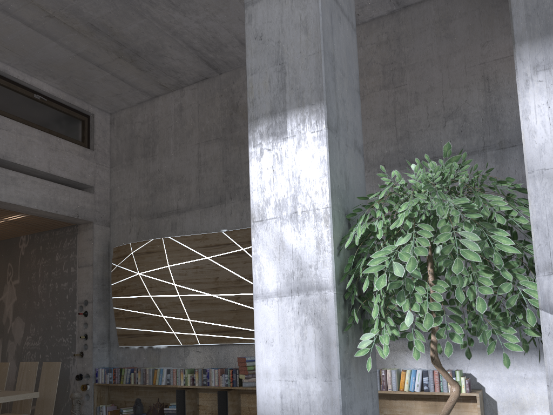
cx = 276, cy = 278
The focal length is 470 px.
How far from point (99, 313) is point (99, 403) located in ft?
4.43

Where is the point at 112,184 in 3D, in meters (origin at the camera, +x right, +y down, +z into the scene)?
(-2.64, -1.52, 7.64)

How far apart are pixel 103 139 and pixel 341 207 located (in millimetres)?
6597

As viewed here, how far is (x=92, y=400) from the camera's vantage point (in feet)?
23.0

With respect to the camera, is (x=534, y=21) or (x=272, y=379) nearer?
(x=534, y=21)

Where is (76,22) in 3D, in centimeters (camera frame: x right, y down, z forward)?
(-233, -299, 552)

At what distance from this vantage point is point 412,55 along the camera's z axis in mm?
5400

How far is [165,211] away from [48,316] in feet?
8.73

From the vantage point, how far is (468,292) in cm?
174

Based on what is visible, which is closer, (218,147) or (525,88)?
(525,88)

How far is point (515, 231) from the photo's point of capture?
1.95 m

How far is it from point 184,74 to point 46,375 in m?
4.48

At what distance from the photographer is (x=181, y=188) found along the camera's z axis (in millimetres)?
6924

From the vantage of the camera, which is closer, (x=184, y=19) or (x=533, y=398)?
(x=533, y=398)

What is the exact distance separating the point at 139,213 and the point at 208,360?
259cm

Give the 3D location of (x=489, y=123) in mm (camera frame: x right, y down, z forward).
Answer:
(2222, -1620, 4938)

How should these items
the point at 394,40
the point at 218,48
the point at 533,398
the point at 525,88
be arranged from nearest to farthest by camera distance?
the point at 525,88 < the point at 533,398 < the point at 394,40 < the point at 218,48

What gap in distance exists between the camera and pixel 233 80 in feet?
21.7

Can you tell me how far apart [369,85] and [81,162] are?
440cm

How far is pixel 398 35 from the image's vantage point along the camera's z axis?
18.1 feet

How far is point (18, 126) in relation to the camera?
20.9 feet

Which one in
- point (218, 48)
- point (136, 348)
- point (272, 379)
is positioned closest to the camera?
point (272, 379)

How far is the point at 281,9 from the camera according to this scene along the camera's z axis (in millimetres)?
2224
